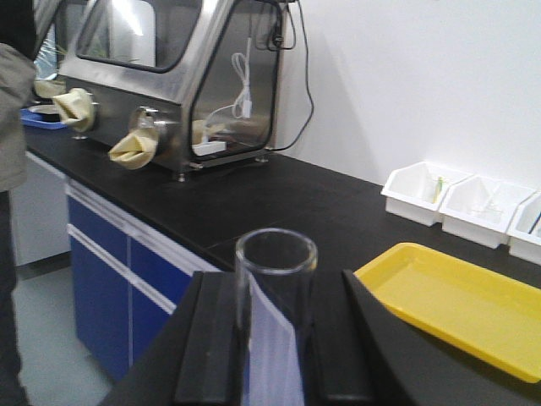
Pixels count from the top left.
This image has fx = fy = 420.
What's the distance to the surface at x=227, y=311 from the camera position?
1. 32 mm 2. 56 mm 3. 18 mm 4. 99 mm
4
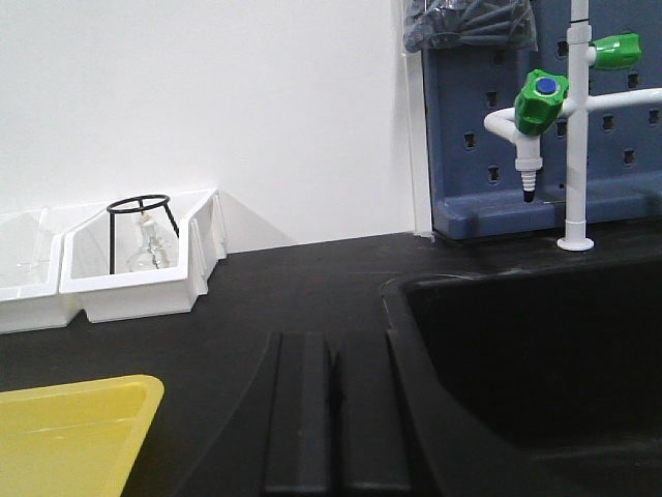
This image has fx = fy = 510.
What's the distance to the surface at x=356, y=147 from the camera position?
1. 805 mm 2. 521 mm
1
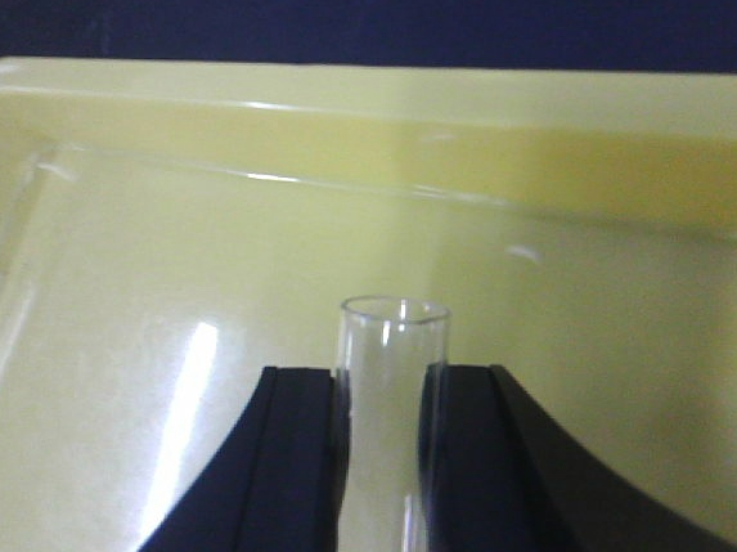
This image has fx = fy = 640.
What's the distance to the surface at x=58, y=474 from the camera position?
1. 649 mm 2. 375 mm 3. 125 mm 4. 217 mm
4
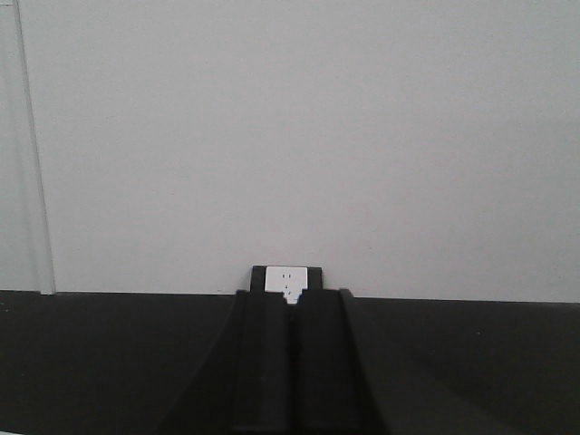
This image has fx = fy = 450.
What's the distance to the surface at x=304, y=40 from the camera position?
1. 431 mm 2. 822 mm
2
